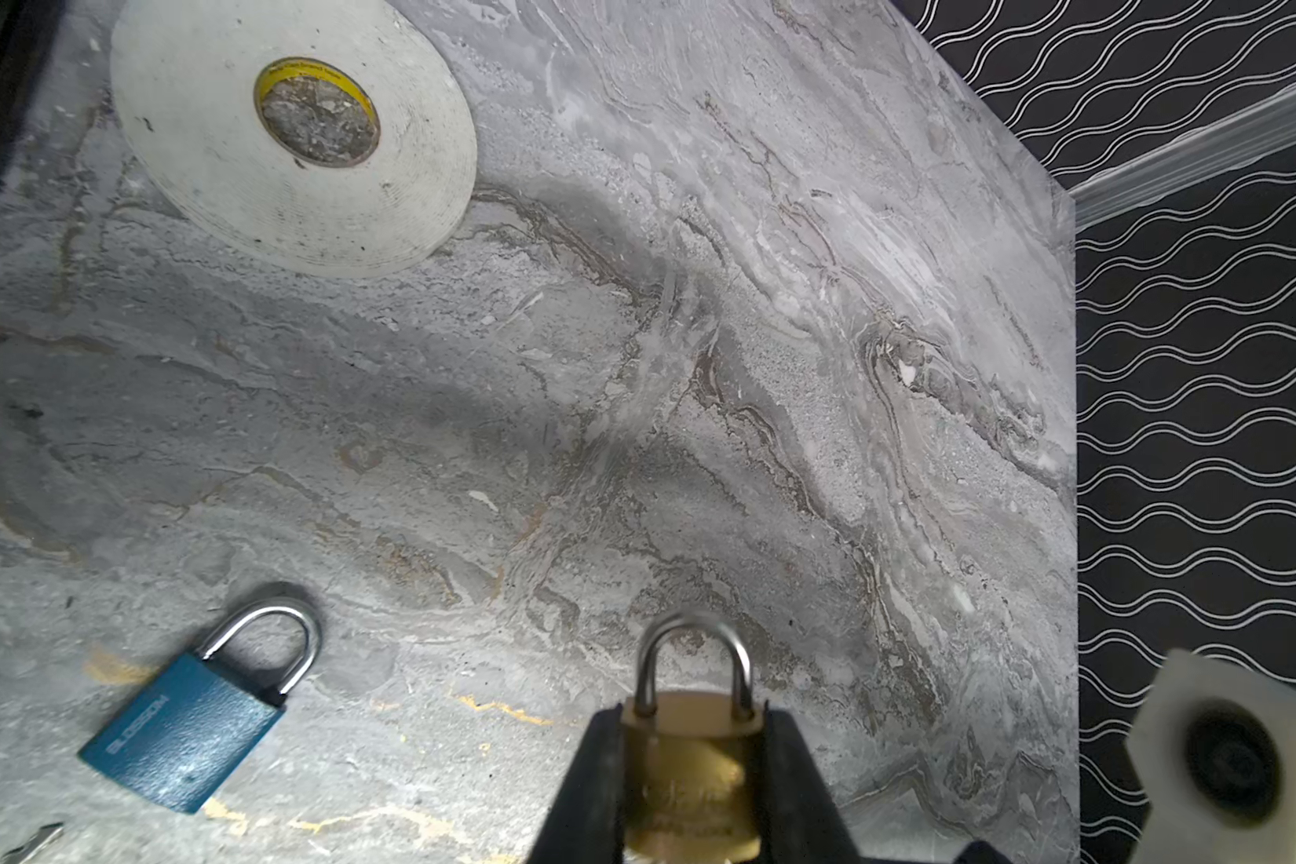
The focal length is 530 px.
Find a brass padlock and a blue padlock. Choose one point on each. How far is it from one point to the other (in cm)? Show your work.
Brass padlock: pixel (691, 734), depth ≈ 8.1 cm
Blue padlock: pixel (184, 734), depth ≈ 17.0 cm
Difference across the image ≈ 17.1 cm
Depth difference = 17.0 - 8.1 = 8.9 cm
Distance = √(difference across the image² + depth difference²) = √(17.1² + 8.9²) = 19.3 cm
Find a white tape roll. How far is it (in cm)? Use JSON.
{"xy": [356, 220], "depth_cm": 21.4}
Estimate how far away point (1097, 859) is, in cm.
50.5
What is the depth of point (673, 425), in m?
0.298
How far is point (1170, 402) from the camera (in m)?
0.555
